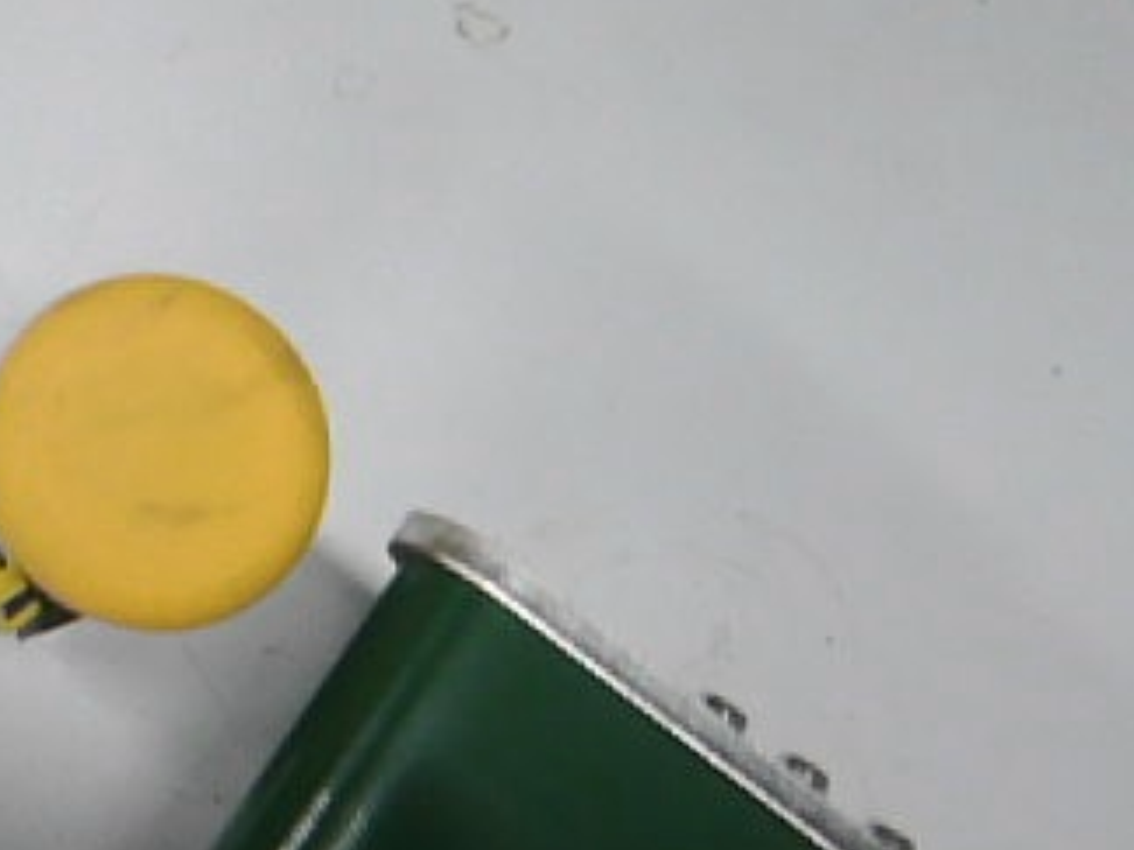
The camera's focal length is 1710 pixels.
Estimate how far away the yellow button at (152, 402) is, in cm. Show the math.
Real size: about 3.8 cm
Opposite edges: (152, 278), (152, 627)
Size in the image = 627 - 278 = 349 px
Distance from the camera = focal length * real size / size in the image = 1710 * 3.8 / 349 = 18.6 cm
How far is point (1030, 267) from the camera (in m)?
0.300
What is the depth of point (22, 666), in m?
0.254
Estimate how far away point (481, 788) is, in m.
0.200
